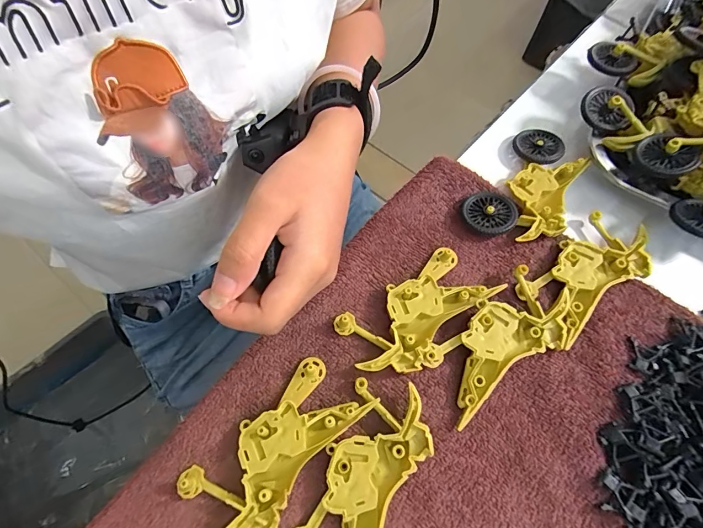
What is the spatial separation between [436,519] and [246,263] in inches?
6.58

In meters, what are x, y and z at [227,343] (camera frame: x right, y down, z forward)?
(-0.129, 0.083, 0.406)

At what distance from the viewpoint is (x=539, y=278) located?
26.4 cm

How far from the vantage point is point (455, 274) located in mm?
266

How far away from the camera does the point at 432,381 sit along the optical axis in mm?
235

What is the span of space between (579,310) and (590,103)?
0.168 metres

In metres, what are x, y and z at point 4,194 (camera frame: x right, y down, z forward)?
(-0.183, -0.036, 0.204)

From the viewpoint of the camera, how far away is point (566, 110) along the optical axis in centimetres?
33.9

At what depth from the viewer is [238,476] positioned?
211mm

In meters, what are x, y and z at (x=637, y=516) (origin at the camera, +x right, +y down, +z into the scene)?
(0.148, 0.130, 0.200)

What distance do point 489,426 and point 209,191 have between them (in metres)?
0.234

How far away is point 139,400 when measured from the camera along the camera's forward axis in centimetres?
76.6

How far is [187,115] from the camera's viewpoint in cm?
21.9

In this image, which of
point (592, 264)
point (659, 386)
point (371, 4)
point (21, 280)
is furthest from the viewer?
point (21, 280)

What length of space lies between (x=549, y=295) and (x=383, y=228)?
0.121 meters

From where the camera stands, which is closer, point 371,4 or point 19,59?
point 19,59

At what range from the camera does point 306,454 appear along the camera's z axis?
8.21 inches

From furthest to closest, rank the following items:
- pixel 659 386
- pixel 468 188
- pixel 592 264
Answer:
pixel 468 188 → pixel 592 264 → pixel 659 386

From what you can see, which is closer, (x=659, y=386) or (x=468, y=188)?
(x=659, y=386)

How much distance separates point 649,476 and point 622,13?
438 mm

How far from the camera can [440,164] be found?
294 mm

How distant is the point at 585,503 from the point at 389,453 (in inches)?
4.24

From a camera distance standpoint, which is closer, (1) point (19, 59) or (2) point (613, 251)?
(1) point (19, 59)
